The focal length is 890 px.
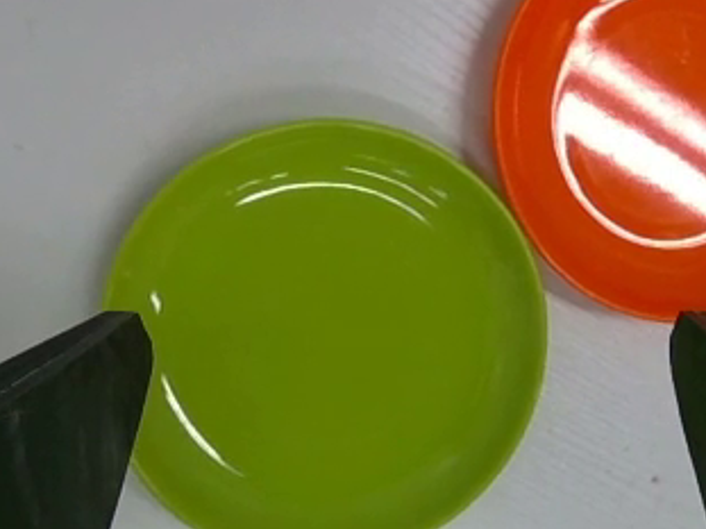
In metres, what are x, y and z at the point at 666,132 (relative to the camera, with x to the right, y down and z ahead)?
(0.117, -0.049, 0.320)

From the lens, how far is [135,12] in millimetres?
296

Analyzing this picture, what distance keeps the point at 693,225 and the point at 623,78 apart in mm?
62

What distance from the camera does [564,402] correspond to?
0.329m

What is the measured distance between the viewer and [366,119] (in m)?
0.309

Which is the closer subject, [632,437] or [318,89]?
[318,89]

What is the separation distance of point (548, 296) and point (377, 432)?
7.9 cm

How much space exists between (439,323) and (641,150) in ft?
0.324

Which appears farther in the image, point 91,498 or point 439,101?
point 439,101

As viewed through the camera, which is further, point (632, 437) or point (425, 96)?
point (632, 437)

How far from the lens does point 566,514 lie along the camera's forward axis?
33.4 centimetres

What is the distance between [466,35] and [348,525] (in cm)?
17.8

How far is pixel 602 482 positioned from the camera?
335mm

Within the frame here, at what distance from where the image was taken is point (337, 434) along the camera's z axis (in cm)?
31.6

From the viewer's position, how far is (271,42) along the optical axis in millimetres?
302

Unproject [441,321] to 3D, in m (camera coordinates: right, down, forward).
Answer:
(0.032, 0.020, 0.315)

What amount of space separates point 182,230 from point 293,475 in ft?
0.307

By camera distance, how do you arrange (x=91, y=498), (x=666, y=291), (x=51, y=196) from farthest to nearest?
1. (x=666, y=291)
2. (x=51, y=196)
3. (x=91, y=498)

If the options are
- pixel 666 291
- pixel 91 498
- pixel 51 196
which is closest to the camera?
pixel 91 498

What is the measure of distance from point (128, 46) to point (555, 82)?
14.7cm

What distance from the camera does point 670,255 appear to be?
0.324 metres

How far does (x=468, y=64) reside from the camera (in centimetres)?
31.1

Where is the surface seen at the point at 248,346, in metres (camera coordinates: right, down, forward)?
(-0.035, 0.028, 0.309)
